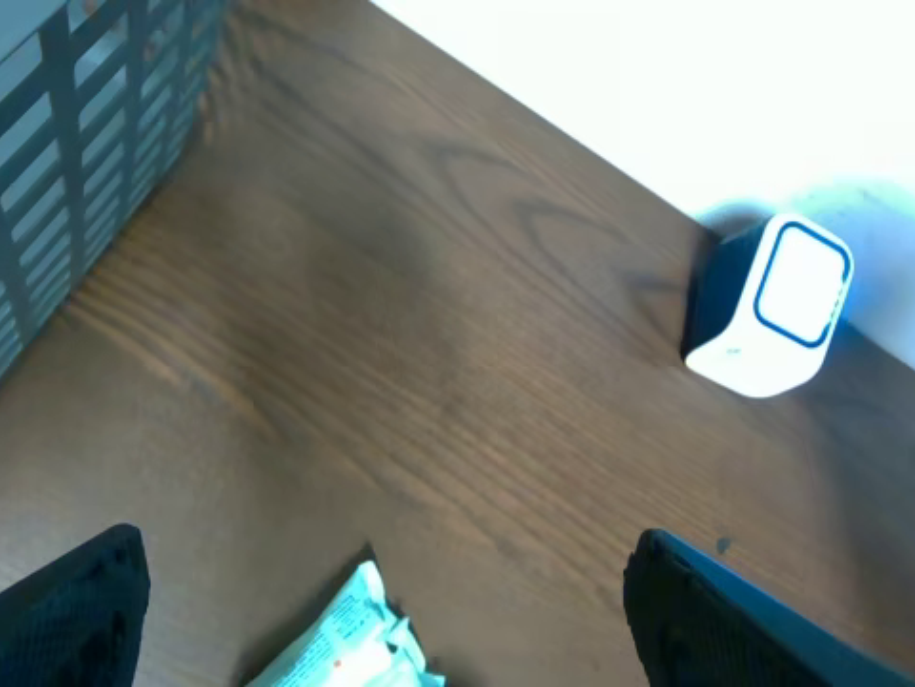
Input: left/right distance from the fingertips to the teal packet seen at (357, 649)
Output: Estimate: 0.5 in to the left.
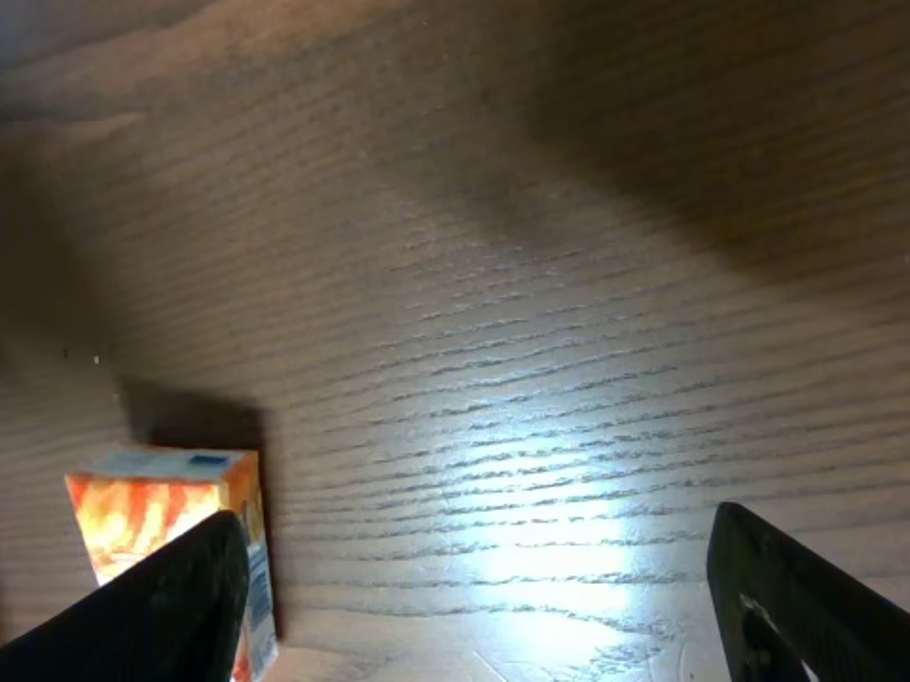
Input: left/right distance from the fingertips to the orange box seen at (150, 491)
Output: Estimate: 3.5 in to the left.
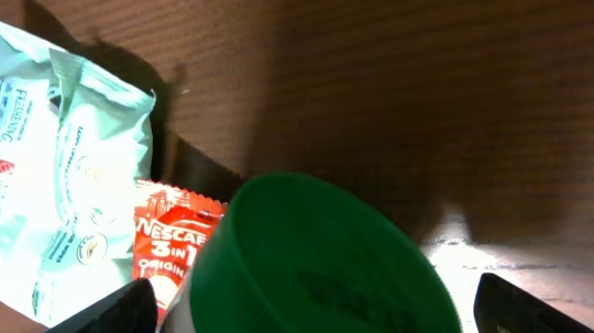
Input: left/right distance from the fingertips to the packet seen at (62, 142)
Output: Estimate: 3.5 in to the left.
